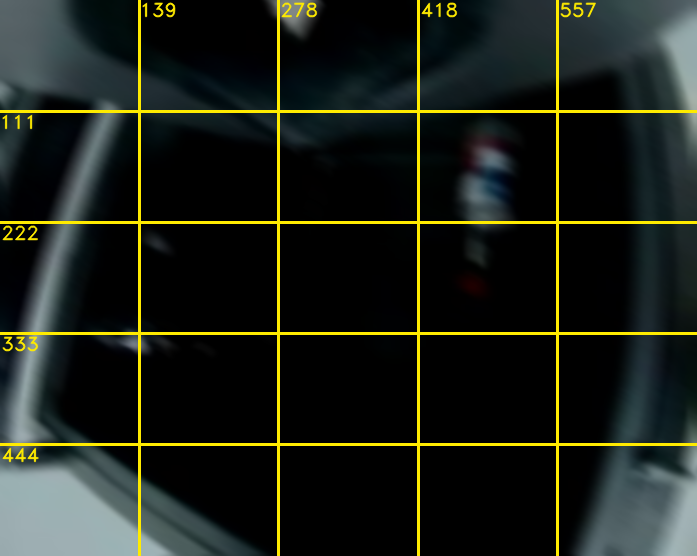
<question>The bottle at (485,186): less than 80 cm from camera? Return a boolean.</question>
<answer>true</answer>
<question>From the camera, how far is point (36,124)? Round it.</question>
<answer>18 cm</answer>
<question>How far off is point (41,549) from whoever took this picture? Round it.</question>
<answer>41 cm</answer>
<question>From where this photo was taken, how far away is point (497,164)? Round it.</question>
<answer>39 cm</answer>
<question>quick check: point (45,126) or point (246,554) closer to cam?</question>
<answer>point (246,554)</answer>
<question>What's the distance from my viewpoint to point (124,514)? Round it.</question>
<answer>15 cm</answer>
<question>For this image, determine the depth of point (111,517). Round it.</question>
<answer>50 cm</answer>
